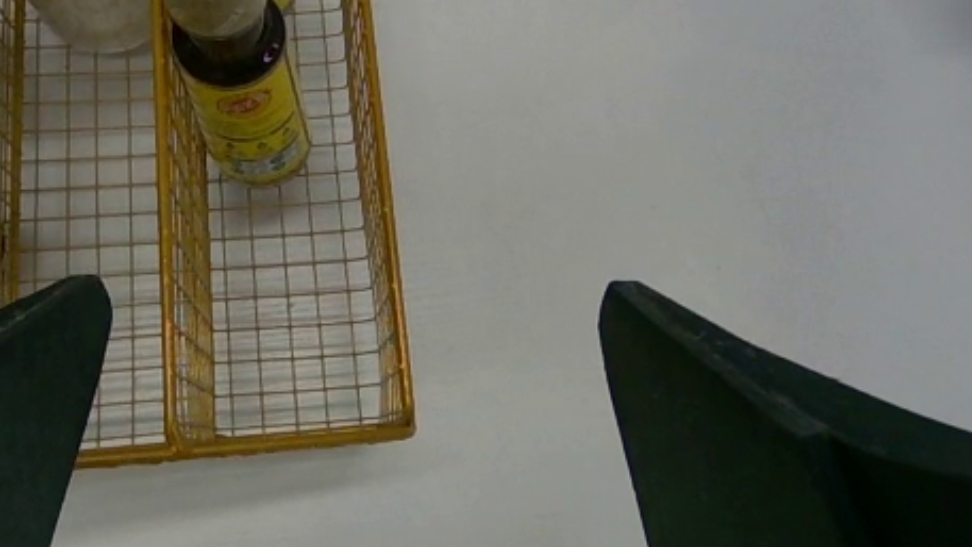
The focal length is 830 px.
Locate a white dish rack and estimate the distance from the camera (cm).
Can't see any white dish rack

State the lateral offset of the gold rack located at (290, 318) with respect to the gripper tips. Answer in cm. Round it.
Left 4 cm

